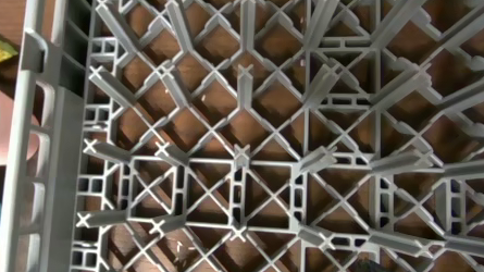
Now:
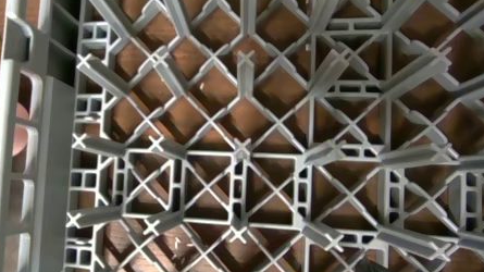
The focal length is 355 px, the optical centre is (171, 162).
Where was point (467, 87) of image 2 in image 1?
[449, 100]
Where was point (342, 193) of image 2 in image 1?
[335, 198]
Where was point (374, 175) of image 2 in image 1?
[365, 182]
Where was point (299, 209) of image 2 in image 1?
[295, 213]
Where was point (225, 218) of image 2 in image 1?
[225, 222]
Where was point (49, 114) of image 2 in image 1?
[60, 122]
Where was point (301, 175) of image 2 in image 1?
[297, 182]
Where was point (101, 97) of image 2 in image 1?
[108, 107]
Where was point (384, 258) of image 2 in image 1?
[376, 260]
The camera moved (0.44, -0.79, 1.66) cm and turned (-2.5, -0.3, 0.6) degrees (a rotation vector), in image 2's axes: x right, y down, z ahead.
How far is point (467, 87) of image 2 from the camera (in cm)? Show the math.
Same point in image 1: (449, 100)
Lens distortion: small
Corrected for the turn = (449, 100) rotated by (2.5, 0.3, -0.6) degrees = (454, 81)
Disparity in x = 454 - 467 = -13 px
Pixels from centre = 454 - 171 = 283 px
Depth = (focal length × move right - pixels from centre × move ahead) / disparity = (355 × 0.44 - 283 × 1.66) / (-13) = (156.2 - 469.78) / (-13) = -313.58 / (-13) = 24.1 cm
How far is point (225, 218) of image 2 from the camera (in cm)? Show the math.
Same point in image 1: (225, 222)
Lens distortion: small
Corrected for the turn = (225, 222) rotated by (2.5, 0.3, -0.6) degrees = (227, 206)
Disparity in y = 206 - 218 = -12 px
Pixels from centre = 206 - 162 = 44 px
Depth = (focal length × move down - pixels from centre × move ahead) / disparity = (355 × (-0.79) - 44 × 1.66) / (-12) = (-280.45 - 73.04) / (-12) = -353.49 / (-12) = 29.5 cm
